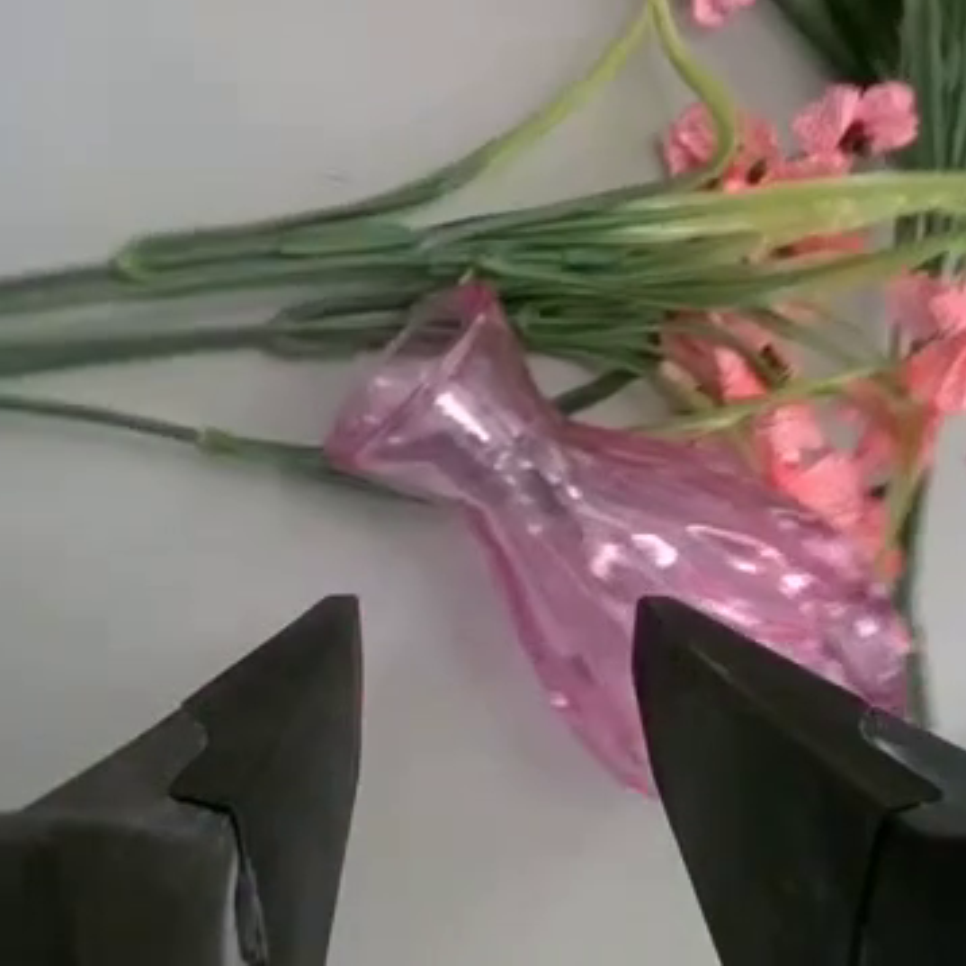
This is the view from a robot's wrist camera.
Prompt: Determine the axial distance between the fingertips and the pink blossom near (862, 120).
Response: 12.3 cm.

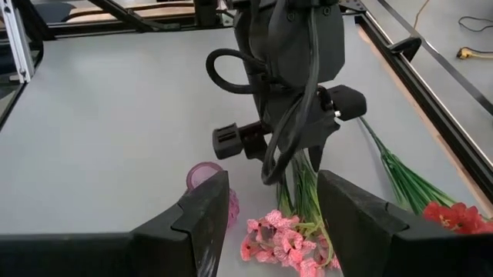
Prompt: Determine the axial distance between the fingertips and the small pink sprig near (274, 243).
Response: 13.0 cm.

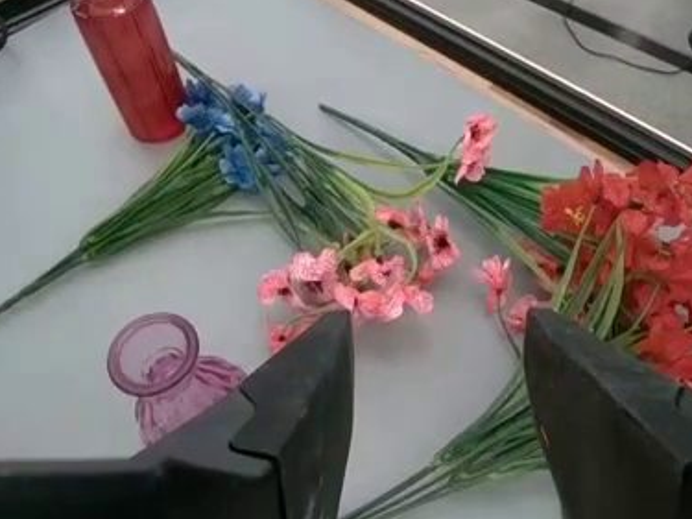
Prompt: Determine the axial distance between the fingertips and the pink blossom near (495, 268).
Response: 24.1 cm.

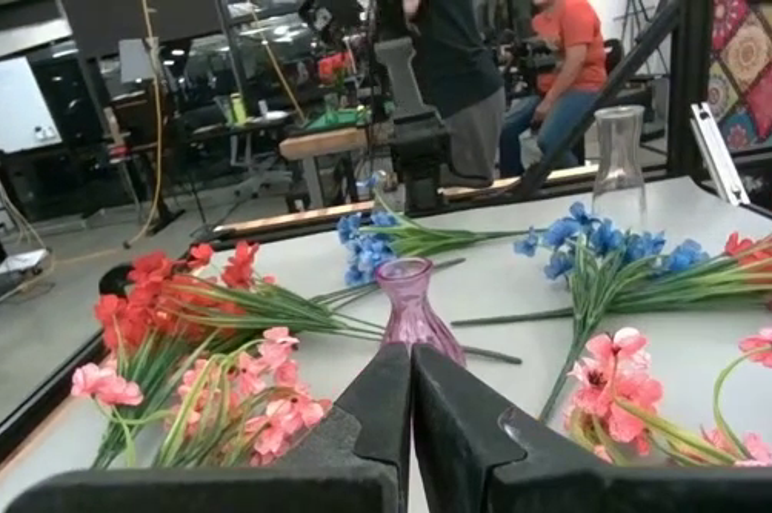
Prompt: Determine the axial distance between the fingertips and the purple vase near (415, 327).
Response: 19.5 cm.

